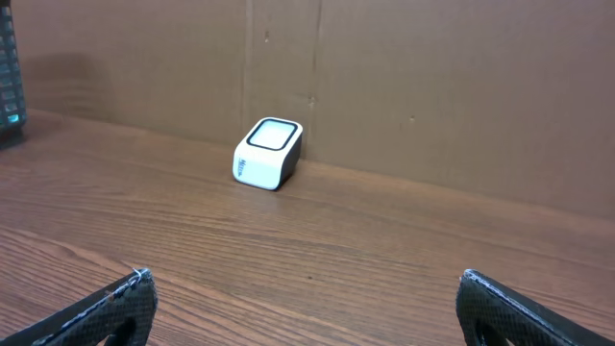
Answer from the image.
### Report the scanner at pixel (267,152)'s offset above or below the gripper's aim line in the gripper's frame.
4.5 in down

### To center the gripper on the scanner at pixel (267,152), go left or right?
Left

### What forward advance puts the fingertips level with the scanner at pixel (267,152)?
16.2 in

